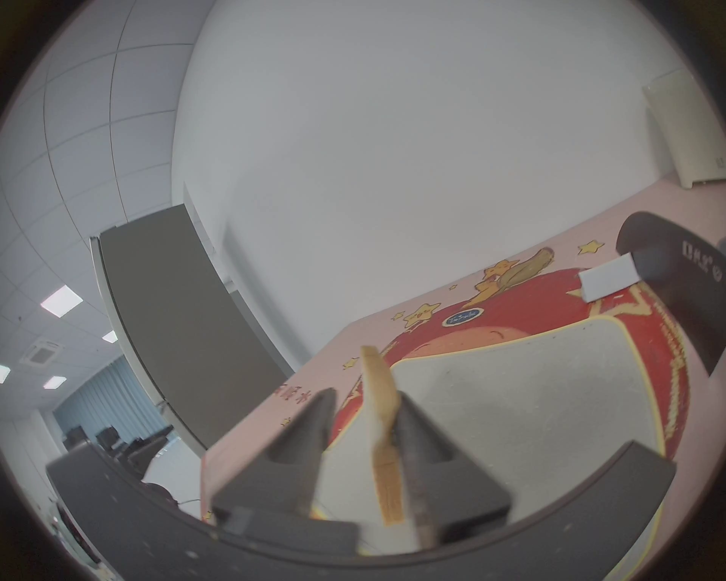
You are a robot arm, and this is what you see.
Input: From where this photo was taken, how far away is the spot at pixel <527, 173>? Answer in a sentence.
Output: The camera is 23.2 cm from the spot at pixel <527, 173>.
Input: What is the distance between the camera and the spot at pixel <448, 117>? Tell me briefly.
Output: Close to 25.7 cm.
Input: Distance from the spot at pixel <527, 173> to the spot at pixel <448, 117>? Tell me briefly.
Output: Approximately 16.6 cm.
